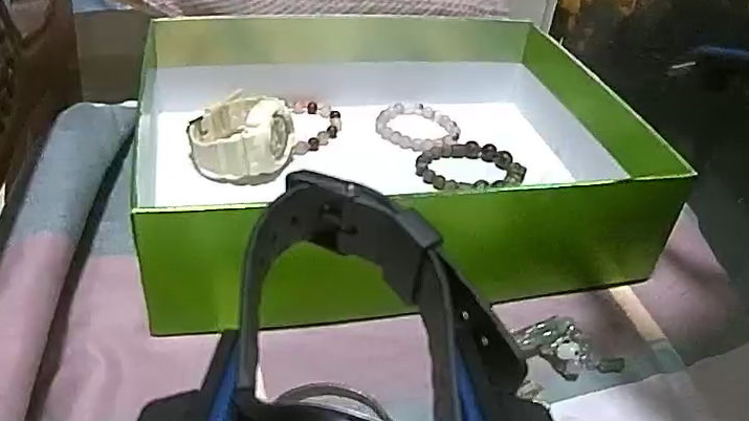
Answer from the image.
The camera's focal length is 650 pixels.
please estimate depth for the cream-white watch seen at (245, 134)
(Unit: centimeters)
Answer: Roughly 36.1 cm from the viewpoint.
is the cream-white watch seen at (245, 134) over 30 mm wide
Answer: Yes
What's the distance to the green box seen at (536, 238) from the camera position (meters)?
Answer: Close to 0.293 m.
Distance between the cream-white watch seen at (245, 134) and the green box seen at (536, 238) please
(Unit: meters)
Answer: I'd say 0.169 m.
